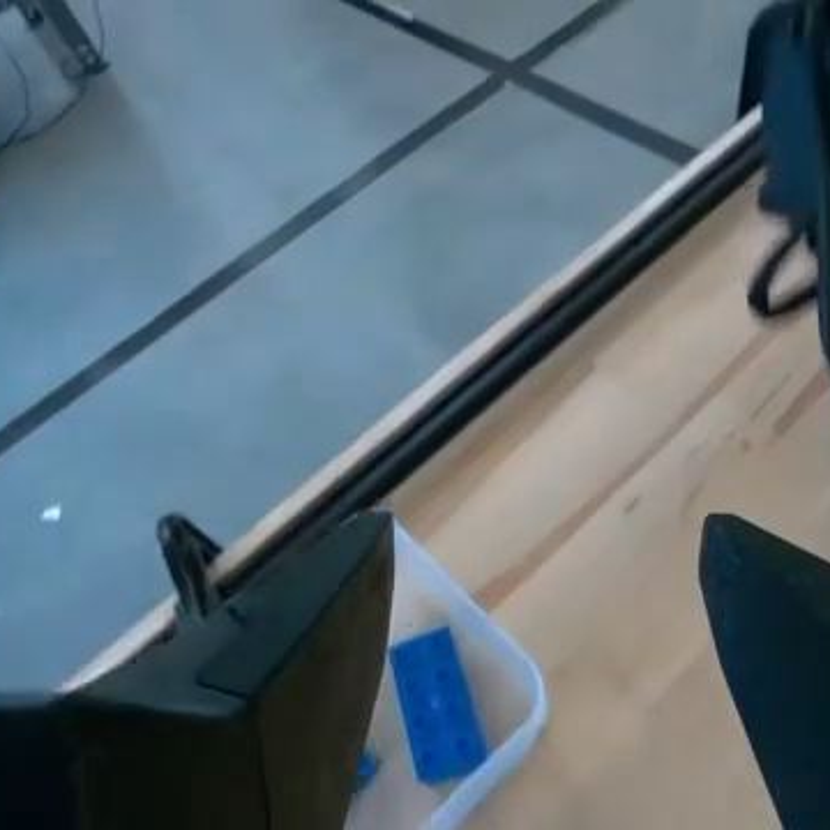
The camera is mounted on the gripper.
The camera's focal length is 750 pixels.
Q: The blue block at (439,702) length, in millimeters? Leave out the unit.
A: 66
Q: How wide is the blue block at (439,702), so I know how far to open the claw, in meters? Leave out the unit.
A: 0.032
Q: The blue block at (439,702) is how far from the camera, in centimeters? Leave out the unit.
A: 34.7
